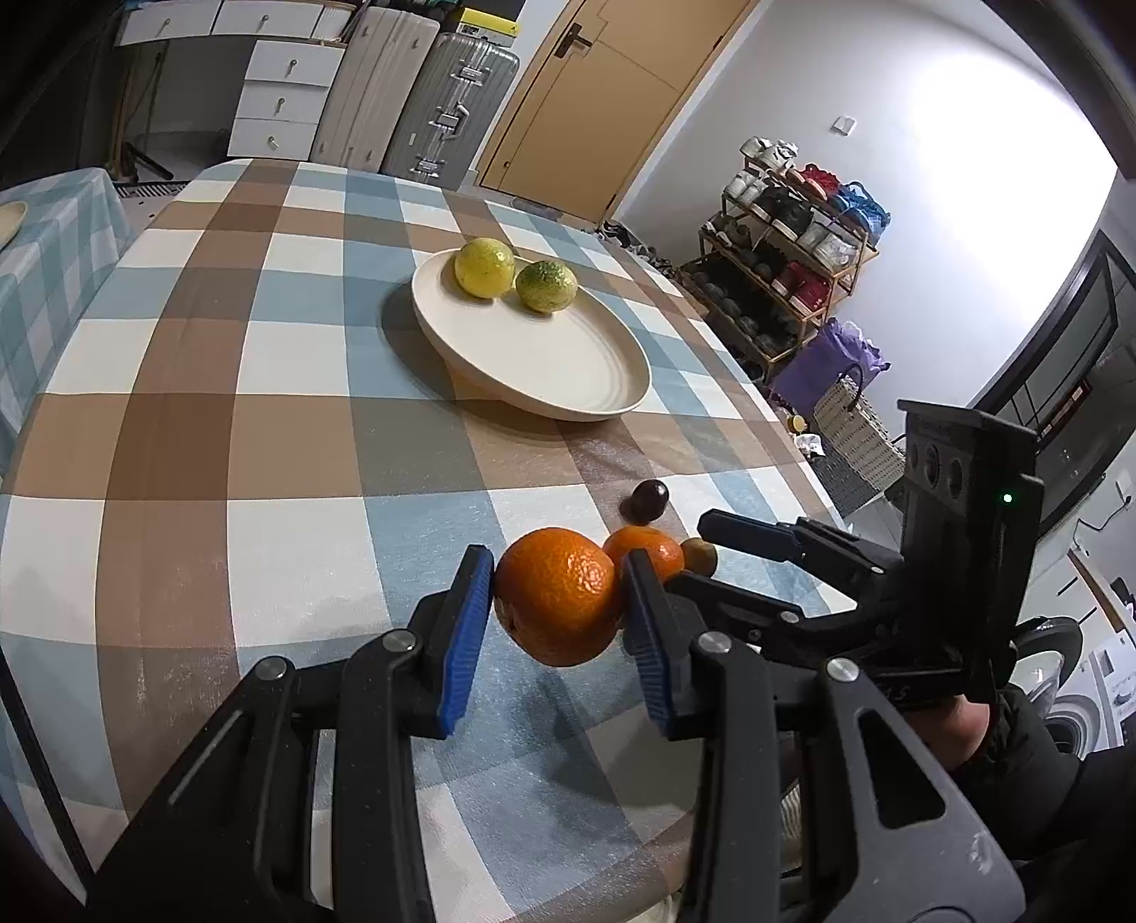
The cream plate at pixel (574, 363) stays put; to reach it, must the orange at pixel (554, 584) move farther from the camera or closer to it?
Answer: farther
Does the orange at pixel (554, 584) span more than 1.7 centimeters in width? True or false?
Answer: true
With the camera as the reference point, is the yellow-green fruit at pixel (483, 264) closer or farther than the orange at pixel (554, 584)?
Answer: farther
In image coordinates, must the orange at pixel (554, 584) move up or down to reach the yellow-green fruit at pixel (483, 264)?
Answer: up
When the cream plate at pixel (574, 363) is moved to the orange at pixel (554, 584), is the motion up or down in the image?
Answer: down
